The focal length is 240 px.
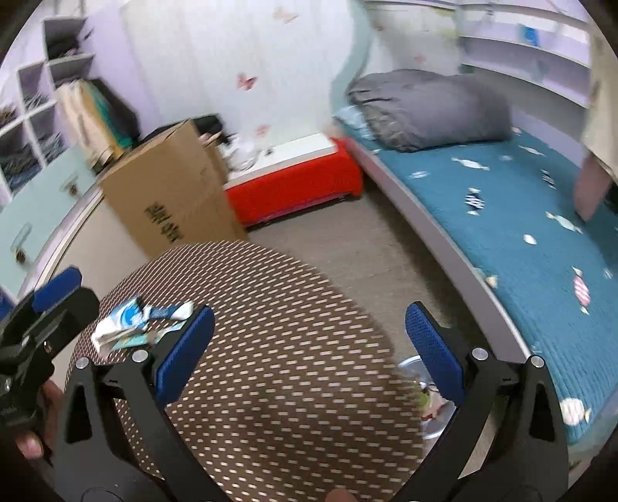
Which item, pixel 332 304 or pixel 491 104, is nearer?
pixel 332 304

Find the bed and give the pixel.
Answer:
(521, 239)

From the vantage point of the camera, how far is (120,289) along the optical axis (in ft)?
1.12

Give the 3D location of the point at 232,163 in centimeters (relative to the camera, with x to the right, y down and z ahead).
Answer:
(-46.3, -44.2, 131.2)

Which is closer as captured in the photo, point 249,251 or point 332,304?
point 332,304

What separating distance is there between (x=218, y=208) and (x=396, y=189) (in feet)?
2.64

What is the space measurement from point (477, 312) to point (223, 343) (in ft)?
2.16

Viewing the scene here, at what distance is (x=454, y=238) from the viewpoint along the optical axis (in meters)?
0.61

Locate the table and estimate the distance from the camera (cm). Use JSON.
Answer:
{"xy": [293, 386], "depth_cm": 18.6}

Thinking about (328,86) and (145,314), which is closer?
(145,314)

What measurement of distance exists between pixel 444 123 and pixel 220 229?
116.9 centimetres

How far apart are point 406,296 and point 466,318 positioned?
28.9 cm

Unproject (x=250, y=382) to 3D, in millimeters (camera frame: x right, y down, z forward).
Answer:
(-58, 139, 195)

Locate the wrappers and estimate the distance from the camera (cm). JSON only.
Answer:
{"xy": [135, 320], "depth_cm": 26.3}

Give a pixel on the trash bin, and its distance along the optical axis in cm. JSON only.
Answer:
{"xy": [432, 405], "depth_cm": 53.6}

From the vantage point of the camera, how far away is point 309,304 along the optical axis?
9.73 inches

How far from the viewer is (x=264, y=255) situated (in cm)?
31.8

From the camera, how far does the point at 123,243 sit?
85.6 cm

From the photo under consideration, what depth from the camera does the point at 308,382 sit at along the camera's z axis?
187 mm

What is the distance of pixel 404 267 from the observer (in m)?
1.07

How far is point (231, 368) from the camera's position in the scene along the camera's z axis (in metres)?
0.21
